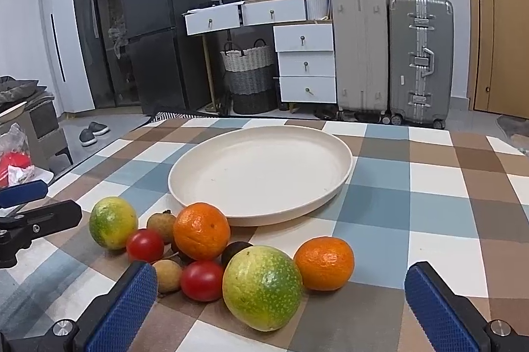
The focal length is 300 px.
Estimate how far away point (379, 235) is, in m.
0.270
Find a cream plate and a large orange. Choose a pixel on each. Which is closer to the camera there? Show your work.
Cream plate: pixel (268, 175), depth ~ 38.5 cm
Large orange: pixel (325, 261), depth ~ 20.7 cm
Depths: 20.7 < 38.5
Answer: large orange
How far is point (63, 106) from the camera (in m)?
3.226
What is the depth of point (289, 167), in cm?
39.6
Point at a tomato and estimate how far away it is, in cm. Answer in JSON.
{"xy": [203, 278], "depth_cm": 21.4}
